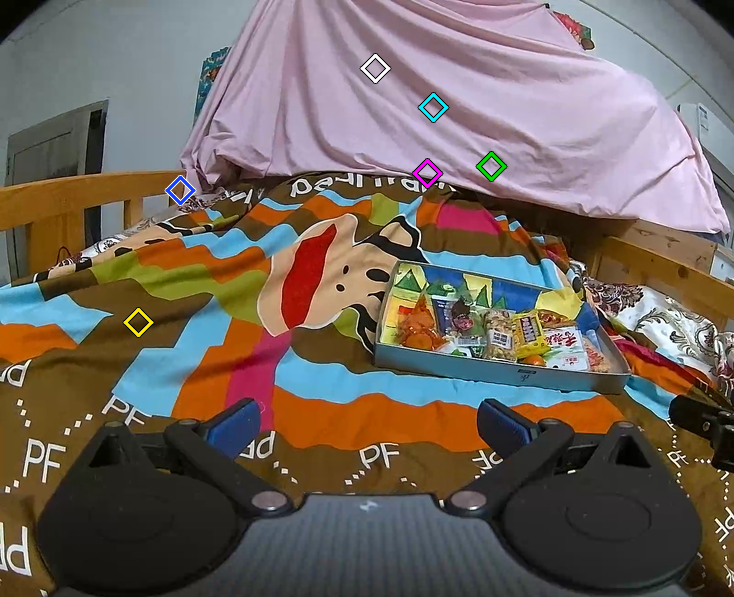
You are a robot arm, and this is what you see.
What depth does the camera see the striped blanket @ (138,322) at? The striped blanket @ (138,322) sits about 25.9 centimetres away.
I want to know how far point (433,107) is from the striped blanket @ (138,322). I'd say 81.5 centimetres.
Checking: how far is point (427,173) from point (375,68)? It comes to 36.8 centimetres.
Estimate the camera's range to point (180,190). It's about 71.3 centimetres away.
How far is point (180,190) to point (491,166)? Looks like 76.7 centimetres.
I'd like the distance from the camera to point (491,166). 72.1 centimetres or so.
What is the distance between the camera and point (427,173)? Roughly 74.5 centimetres.
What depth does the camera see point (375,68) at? Roughly 75.3 centimetres from the viewpoint.
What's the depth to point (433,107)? 73.8 centimetres, roughly.
